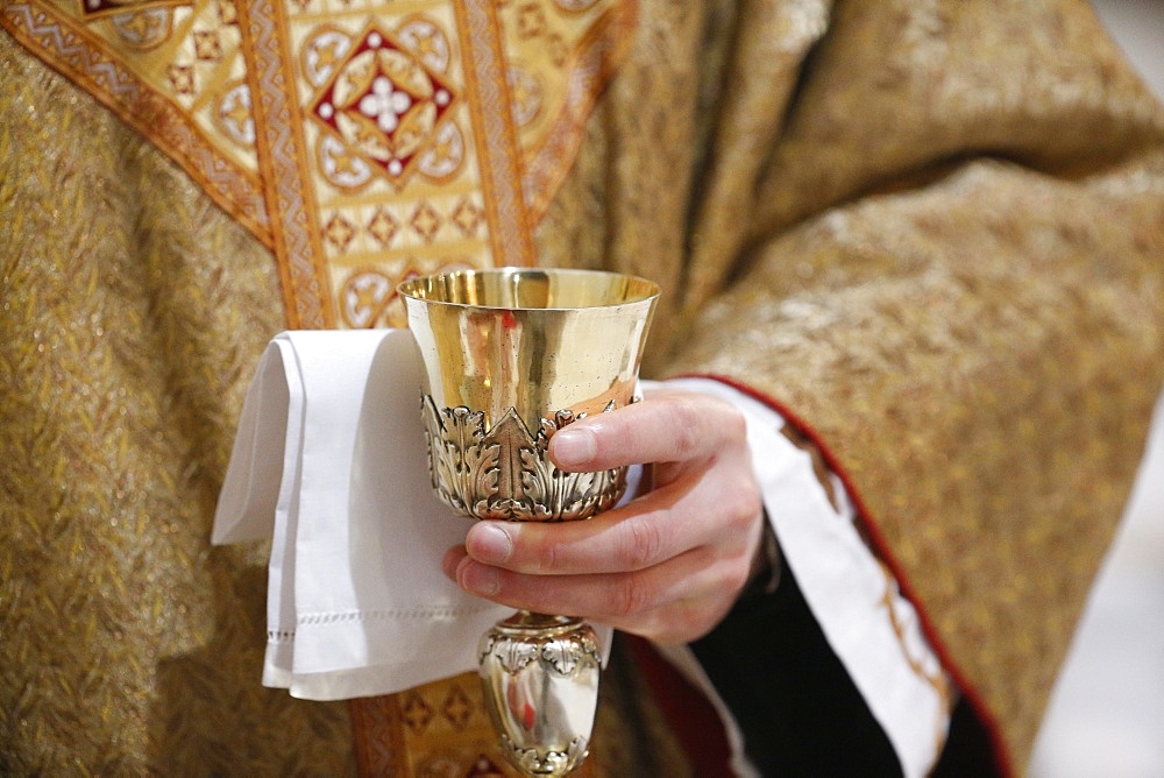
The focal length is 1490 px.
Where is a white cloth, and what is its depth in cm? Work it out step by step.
Position in the image: (348, 518)
Edge pixels: (306, 333), (383, 693)
Apparent size = √((383 − 306)² + (693 − 333)²) = 368 px
Real size ≈ 13.5 cm
Distance from the camera = focal length × real size ÷ apparent size = 1490 × 13.5 ÷ 368 = 54.7 cm
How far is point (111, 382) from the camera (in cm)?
60.5
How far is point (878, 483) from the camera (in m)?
0.70
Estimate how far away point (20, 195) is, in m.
0.59
